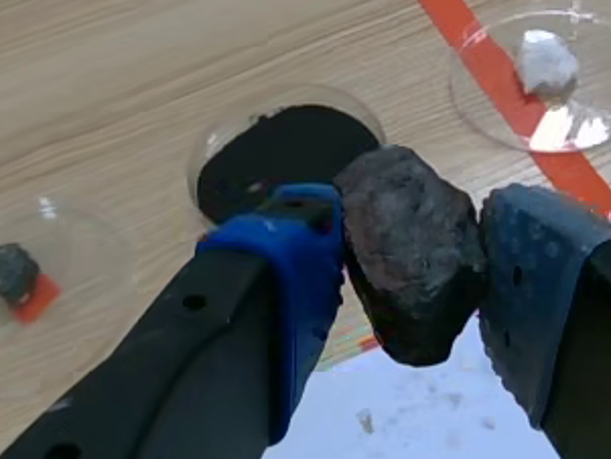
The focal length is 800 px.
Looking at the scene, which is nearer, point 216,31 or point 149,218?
point 149,218

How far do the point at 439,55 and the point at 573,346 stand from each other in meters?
0.29

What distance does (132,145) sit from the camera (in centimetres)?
38.6

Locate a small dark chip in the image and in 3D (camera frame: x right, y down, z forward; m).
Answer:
(11,269), at (-0.120, 0.016, 0.331)

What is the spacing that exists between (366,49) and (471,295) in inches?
11.23

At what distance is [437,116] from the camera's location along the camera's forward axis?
36.5cm

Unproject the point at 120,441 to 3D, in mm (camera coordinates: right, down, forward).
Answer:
(-18, 21, 79)

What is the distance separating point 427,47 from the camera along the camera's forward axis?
1.285 feet

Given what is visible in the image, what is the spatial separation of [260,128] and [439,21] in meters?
0.11

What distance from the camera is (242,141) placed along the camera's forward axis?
0.37 metres

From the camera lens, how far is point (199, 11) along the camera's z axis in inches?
17.10

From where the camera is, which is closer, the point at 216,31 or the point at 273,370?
the point at 273,370

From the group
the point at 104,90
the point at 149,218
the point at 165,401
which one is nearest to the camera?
the point at 165,401

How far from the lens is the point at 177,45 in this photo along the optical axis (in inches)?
16.60

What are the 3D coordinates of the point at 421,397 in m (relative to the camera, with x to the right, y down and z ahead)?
(0.042, 0.061, 0.289)

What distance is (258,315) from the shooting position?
4.38 inches

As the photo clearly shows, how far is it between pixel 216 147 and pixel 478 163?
12.1 centimetres

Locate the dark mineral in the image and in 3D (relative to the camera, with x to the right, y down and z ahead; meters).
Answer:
(404,230), at (0.016, 0.000, 0.126)

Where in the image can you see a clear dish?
(76, 265)

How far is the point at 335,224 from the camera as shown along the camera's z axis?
0.13 m
